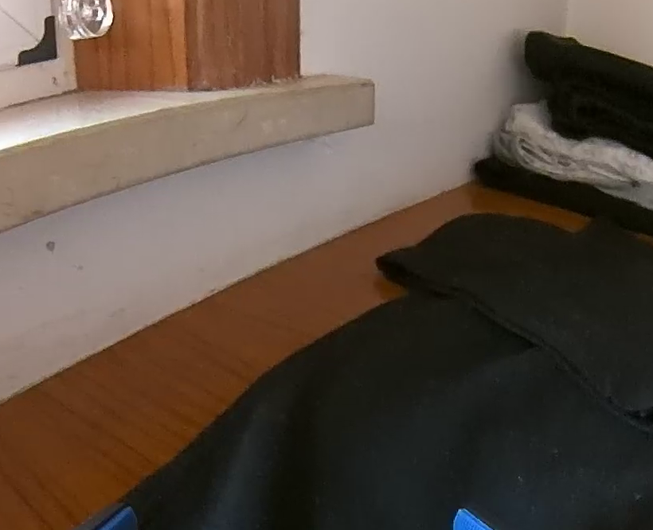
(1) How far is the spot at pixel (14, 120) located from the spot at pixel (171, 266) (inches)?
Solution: 4.4 in.
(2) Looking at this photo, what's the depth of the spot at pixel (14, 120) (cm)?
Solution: 23.6 cm.
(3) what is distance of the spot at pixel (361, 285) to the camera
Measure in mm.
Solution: 357 mm.
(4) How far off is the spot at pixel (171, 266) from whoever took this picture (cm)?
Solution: 30.5 cm.
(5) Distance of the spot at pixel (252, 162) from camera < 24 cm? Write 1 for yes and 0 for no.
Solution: 0
